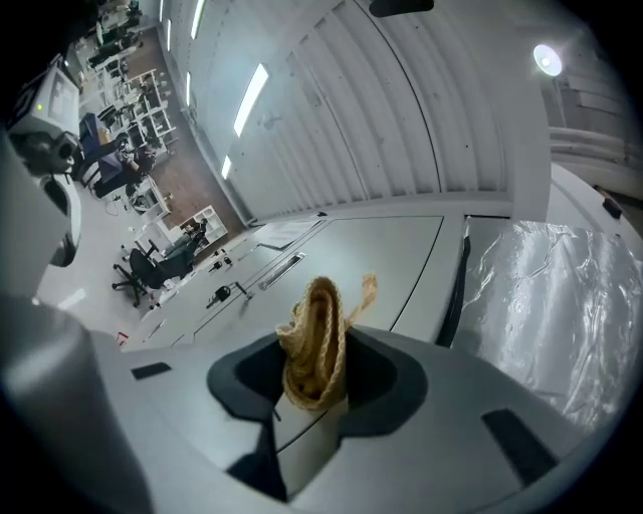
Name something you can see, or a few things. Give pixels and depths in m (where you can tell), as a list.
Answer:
- cloth (313,340)
- door (341,257): 0.239 m

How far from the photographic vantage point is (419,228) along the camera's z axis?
0.207 meters

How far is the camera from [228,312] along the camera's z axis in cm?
24.1

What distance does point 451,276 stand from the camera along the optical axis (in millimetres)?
123

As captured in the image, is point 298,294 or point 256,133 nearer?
point 298,294

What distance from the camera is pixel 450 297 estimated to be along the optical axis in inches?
4.42

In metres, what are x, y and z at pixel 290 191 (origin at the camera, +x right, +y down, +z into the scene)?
(-0.501, -1.023, 2.437)

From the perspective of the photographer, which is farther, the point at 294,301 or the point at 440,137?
the point at 440,137

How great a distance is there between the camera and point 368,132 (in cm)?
106.3

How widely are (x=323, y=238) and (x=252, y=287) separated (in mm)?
178

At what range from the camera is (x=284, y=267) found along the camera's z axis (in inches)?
11.61

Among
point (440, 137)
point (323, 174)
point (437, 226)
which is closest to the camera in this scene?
point (437, 226)

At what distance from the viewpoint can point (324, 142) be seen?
141.6cm

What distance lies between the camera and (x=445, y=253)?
0.147m

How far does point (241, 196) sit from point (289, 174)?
124.59 inches

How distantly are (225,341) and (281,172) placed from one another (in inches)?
101.51

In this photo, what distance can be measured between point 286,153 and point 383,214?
2157 millimetres

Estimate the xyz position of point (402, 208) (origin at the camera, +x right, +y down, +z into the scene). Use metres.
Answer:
(0.659, -0.352, 1.116)
